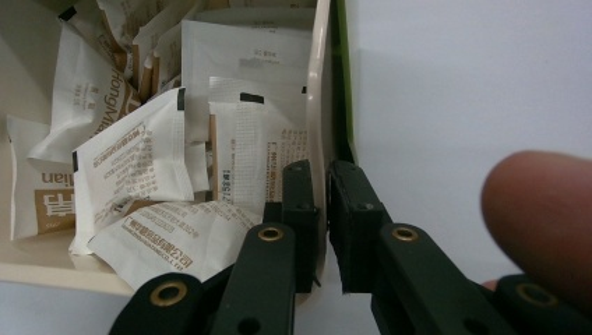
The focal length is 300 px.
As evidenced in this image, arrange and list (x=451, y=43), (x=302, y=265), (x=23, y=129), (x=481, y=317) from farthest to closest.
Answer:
(x=451, y=43)
(x=23, y=129)
(x=302, y=265)
(x=481, y=317)

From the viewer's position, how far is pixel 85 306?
159 millimetres

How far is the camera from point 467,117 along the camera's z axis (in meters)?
0.183

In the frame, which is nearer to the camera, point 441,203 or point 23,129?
point 23,129

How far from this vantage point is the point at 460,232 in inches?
5.72

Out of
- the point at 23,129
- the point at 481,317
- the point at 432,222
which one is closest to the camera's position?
the point at 481,317

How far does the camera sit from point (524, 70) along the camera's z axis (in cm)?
19.6

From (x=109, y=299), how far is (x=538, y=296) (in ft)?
0.602

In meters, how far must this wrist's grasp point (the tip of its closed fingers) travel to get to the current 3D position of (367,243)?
0.041

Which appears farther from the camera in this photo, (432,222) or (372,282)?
(432,222)

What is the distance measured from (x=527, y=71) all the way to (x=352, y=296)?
0.182 meters

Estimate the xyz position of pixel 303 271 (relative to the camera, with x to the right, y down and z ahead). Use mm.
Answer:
(2, 26, 77)

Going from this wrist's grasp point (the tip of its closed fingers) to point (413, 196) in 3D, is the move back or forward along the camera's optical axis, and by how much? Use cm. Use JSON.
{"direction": "forward", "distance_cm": 4.8}

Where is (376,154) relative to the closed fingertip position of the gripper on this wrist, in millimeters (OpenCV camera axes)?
(39, -14, 67)

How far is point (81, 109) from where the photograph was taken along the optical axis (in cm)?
12.2

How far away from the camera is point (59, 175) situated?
4.44 inches

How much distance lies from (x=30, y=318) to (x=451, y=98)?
27.4 cm

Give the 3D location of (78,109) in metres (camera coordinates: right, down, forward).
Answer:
(-0.087, -0.023, 0.121)

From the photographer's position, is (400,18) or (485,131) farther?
(400,18)

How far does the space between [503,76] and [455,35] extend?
53 millimetres

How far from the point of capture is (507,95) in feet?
0.612

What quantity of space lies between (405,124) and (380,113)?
1.8 centimetres

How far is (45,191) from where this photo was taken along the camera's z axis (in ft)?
0.354

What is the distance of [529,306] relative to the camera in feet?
0.165

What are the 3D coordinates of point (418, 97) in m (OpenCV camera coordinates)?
(0.081, -0.046, 0.200)

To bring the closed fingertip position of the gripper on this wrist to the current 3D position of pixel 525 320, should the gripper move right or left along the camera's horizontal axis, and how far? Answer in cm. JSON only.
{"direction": "right", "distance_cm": 2.9}

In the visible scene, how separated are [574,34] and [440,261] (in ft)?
0.799
